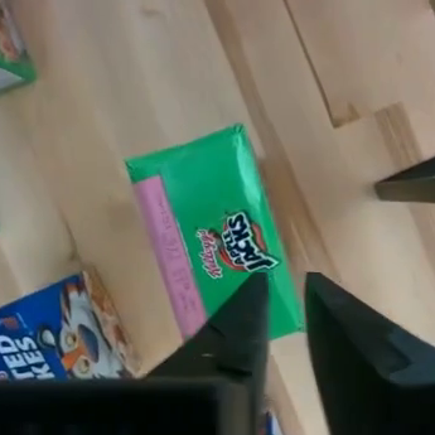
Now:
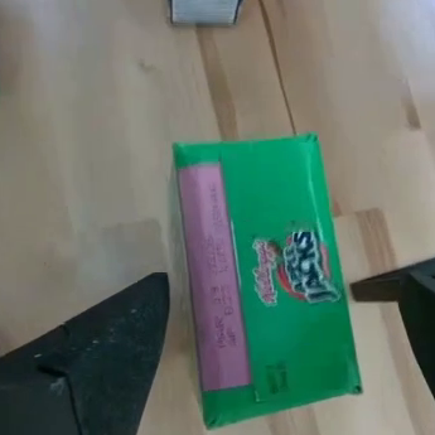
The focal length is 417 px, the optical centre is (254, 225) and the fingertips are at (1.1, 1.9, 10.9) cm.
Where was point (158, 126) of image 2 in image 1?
[173, 71]
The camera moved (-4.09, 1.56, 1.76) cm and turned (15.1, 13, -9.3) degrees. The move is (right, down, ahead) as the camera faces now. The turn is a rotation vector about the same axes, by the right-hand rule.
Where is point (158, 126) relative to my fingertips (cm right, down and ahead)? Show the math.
Same point in image 1: (173, 71)
Lens distortion: small
Corrected for the turn = (173, 71) rotated by (-15.1, -13, 9.3) degrees = (95, 163)
Shift in x = 95 - 158 = -63 px
Pixels from centre = 95 - 254 = -159 px
Depth = (focal length × move right - pixels from centre × move ahead) / shift = (417 × (-4.09) - (-159) × 1.76) / (-63) = (-1705.53 - (-279.84)) / (-63) = -1425.69 / (-63) = 22.6 cm
Right of the camera = (x - centre x) × depth / focal length = (158 - 254) × 22.6 / 417 = -5.2 cm
Down from the camera = (y - centre y) × depth / focal length = (126 - 225) × 22.6 / 417 = -5.4 cm
From the fingertips = (right, down, depth) - fingertips = (-5.2, -5.4, 22.6) - (1.1, 1.9, 10.9) = (-6.3, -7.3, 11.7) cm
Between the fingers? no
